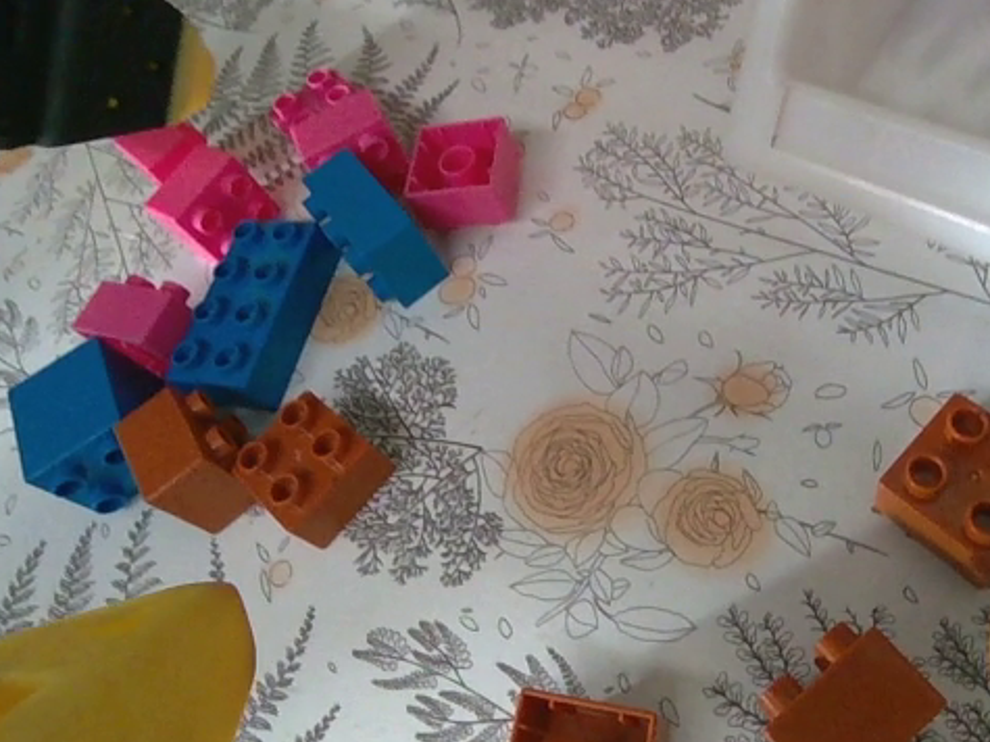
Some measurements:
### A tray lid slides in from the camera's right side. Which is hidden first: the studs-up brick at (970, 488) or the blue lego at (238, 353)?
(A) the blue lego
(B) the studs-up brick
(B)

### With y measured upward from the image's bottom edge, which of the blue lego at (238, 353) or the studs-up brick at (970, 488) comes first when sorting by y ascending?
(A) the blue lego
(B) the studs-up brick
(B)

### Would a gripper entering from the right border of the photo reach the blue lego at (238, 353) sooner than one entering from the left border?
(A) yes
(B) no
(B)

### In the camera view, which side of the studs-up brick at (970, 488), left or right, faces away from the gripper?
(A) left
(B) right
(B)

